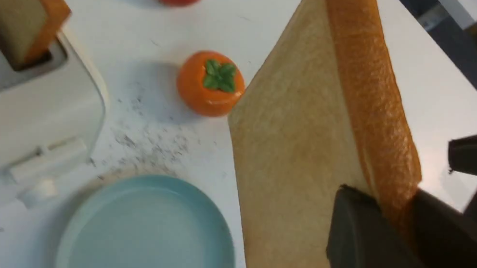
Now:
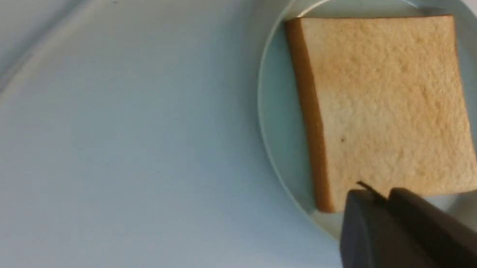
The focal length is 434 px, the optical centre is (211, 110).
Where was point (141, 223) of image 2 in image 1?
out of view
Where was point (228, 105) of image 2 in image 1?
out of view
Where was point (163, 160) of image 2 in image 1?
out of view
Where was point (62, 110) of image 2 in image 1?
out of view
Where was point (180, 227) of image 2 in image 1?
out of view
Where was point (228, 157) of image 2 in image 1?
out of view
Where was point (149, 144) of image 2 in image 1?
out of view
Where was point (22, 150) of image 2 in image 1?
out of view
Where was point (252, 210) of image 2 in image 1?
out of view
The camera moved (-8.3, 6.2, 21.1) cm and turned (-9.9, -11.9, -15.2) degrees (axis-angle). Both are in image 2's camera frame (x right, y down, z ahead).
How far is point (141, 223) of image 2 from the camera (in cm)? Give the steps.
Same point in image 1: out of view, so can't triangulate
Depth ≈ 23.9 cm
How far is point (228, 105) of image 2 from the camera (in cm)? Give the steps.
Same point in image 1: out of view, so can't triangulate
Depth ≈ 26.2 cm
